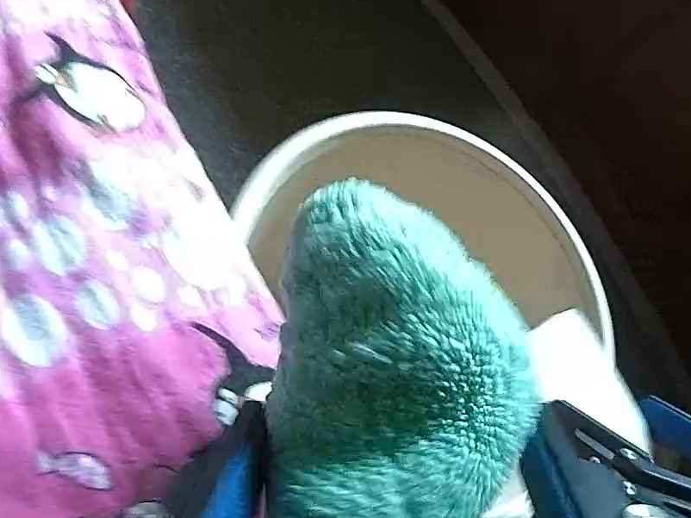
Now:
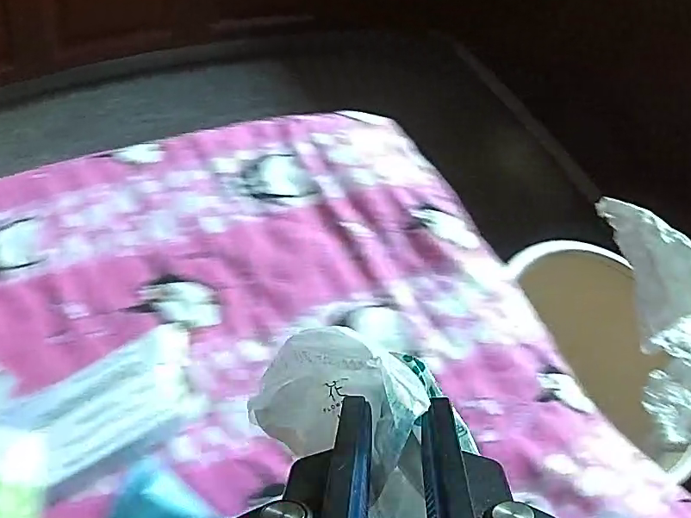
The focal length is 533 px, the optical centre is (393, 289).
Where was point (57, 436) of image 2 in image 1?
out of view
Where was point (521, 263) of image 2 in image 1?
[305, 142]
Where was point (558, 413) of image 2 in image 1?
hidden
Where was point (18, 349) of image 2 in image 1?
out of view
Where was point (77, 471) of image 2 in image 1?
out of view
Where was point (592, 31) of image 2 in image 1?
out of view
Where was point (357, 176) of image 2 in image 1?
out of view
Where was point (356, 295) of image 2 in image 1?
out of view
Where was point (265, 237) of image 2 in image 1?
out of view
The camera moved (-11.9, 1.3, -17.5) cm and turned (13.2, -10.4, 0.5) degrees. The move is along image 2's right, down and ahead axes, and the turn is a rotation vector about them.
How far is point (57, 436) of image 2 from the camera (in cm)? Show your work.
Match in image 1: out of view, so can't triangulate
Depth ≈ 21.0 cm
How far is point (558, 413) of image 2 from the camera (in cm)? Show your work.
Match in image 1: hidden, so can't triangulate
Depth ≈ 30.8 cm
